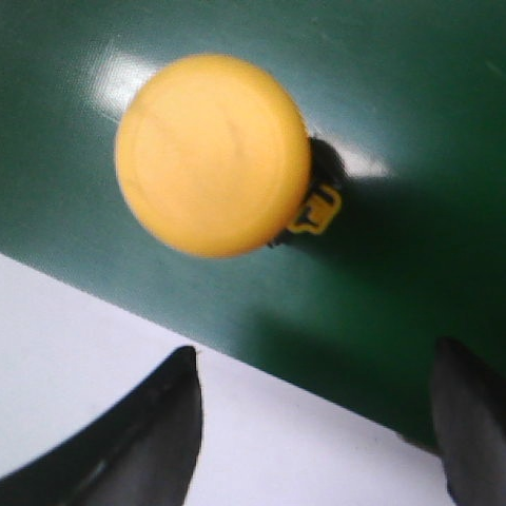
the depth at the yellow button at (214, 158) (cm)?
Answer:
8.9 cm.
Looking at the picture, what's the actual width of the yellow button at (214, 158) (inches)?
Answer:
I'd put it at 1.4 in.
